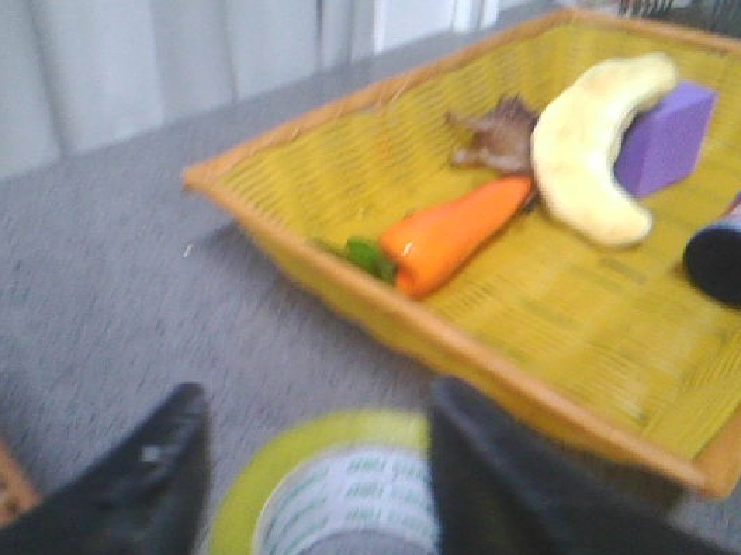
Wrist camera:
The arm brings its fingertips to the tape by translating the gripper 15 millimetres to the right, 95 millimetres down and 122 millimetres forward.
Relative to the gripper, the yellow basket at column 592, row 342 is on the right.
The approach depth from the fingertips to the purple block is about 350 millimetres.
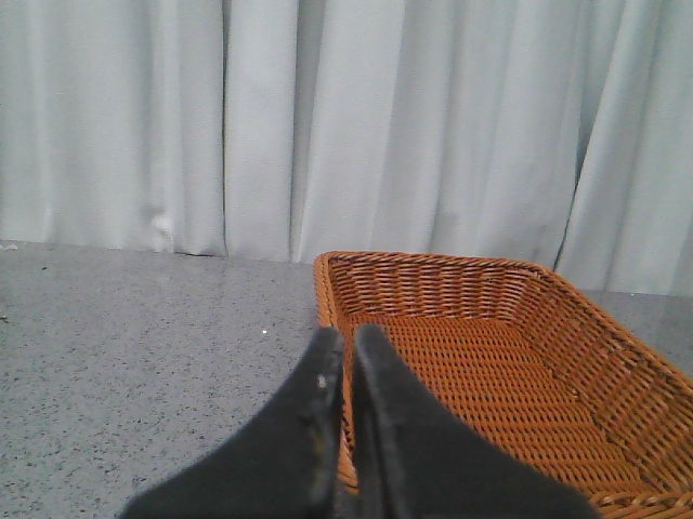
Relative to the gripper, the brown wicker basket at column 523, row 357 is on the right.
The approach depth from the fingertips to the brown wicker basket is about 307 millimetres.
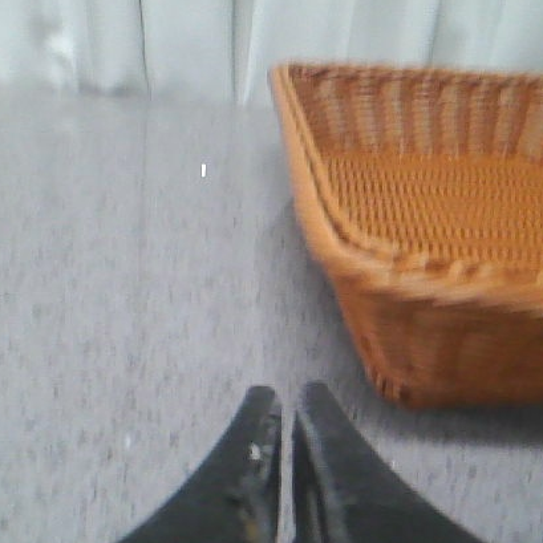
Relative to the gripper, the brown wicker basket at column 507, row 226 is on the right.
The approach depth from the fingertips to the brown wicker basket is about 264 millimetres.
